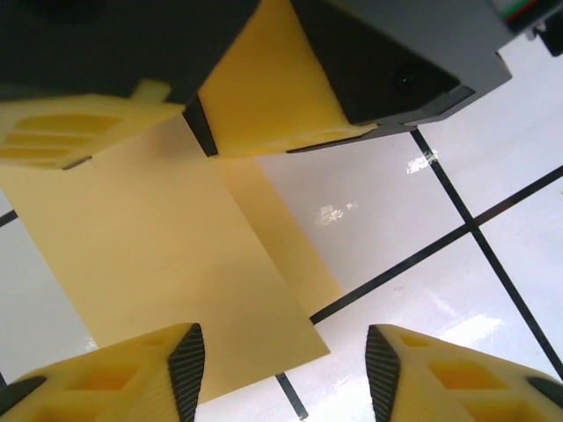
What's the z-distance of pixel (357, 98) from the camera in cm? That's 6.9cm.
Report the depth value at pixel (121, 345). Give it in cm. About 7.6cm from the camera.
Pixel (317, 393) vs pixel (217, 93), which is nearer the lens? Pixel (217, 93) is closest.
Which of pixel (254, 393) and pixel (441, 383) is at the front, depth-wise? Pixel (441, 383), it seems.
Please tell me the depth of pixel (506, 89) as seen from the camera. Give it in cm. Estimated at 14.8cm.
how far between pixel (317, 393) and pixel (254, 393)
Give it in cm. Approximately 2.5cm.
